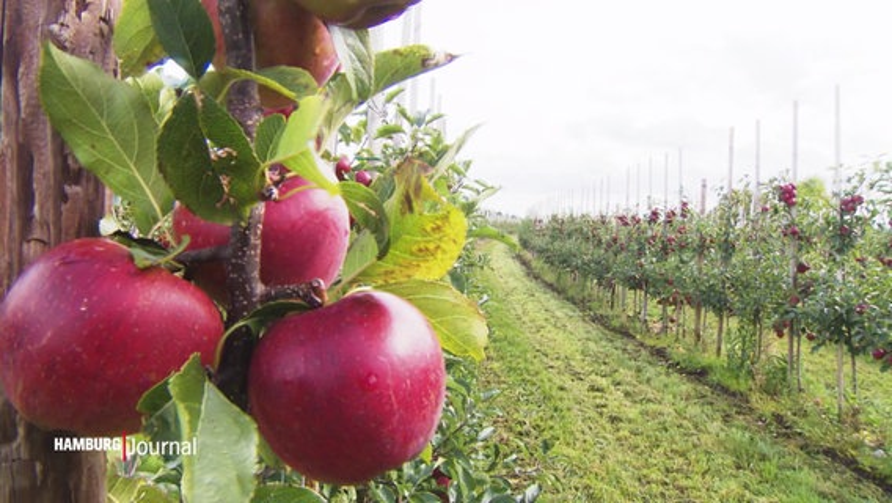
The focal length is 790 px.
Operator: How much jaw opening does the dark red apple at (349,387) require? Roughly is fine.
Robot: 8 centimeters.
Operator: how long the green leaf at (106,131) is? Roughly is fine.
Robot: 8 centimeters.
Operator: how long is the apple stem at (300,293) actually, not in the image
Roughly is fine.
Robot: 3 centimeters.
